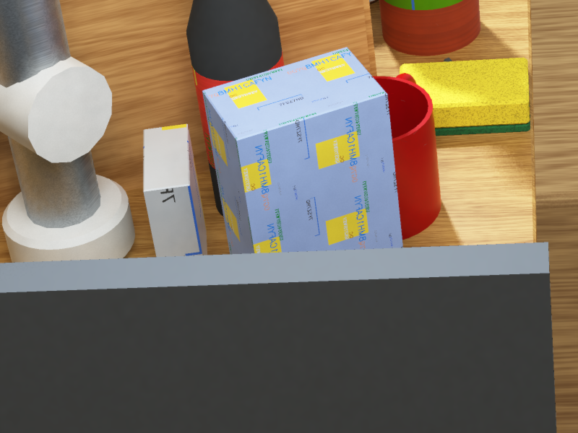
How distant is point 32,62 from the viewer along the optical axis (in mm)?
1158

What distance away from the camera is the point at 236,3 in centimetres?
118.1

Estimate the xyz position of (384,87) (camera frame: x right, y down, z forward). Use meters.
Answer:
(0.064, -0.086, 1.255)

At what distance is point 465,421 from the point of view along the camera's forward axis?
782 millimetres

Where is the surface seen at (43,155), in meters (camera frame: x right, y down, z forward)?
(-0.154, -0.038, 1.175)

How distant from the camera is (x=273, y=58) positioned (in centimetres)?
120.7

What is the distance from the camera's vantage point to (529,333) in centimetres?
75.1

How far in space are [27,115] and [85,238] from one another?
10.6cm

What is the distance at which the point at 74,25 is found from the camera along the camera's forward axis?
123.7 centimetres

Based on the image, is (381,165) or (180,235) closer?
(381,165)

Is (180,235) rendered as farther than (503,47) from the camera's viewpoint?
No

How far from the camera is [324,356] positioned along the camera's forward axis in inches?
30.22

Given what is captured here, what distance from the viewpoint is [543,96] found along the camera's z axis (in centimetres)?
247.1

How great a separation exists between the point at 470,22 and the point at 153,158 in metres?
0.335

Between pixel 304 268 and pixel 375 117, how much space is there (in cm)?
33.6

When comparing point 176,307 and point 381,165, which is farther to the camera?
point 381,165
